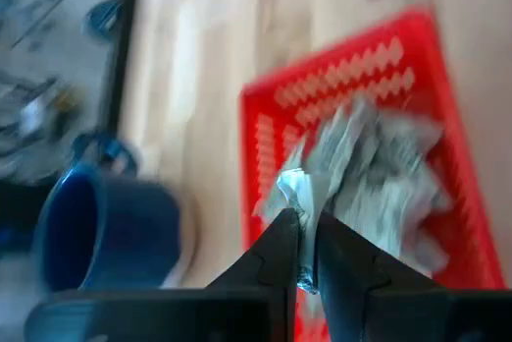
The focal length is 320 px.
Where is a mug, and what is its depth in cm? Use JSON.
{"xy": [107, 239], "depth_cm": 20.7}
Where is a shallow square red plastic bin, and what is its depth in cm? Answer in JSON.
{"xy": [385, 63], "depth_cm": 17.0}
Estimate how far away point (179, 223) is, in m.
0.26
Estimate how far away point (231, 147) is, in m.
0.27
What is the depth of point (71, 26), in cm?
299.8
